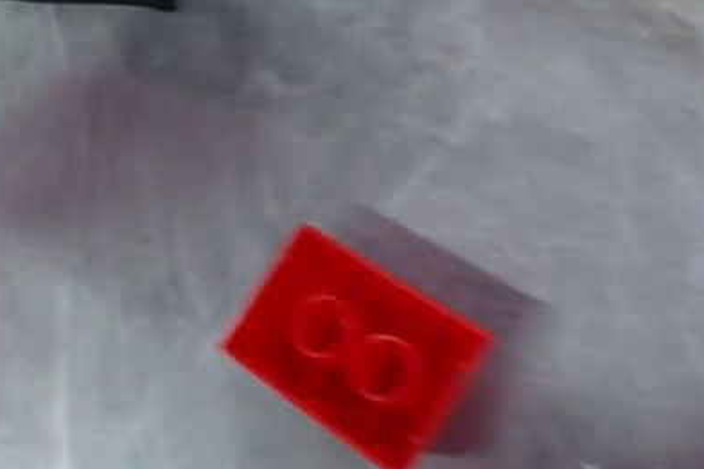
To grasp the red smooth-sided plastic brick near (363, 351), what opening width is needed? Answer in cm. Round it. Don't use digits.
three centimetres
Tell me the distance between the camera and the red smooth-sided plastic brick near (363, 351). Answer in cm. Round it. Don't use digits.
fifteen centimetres
